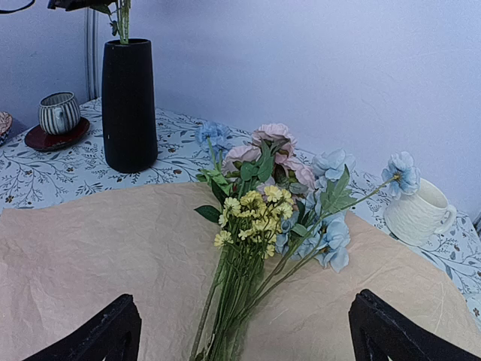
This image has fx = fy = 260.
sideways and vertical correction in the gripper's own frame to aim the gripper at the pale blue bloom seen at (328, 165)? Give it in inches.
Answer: right by 4.9, down by 1.8
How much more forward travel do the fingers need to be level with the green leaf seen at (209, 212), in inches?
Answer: 8.0
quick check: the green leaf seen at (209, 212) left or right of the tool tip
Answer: left
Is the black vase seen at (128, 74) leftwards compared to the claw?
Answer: yes
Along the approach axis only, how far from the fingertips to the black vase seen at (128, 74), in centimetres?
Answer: 28.9
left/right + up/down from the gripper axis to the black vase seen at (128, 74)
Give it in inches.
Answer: left by 6.3, up by 3.4
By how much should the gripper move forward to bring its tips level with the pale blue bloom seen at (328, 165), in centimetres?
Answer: 26.6
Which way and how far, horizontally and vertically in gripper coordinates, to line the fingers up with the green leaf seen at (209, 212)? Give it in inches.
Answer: left by 1.6, down by 3.2
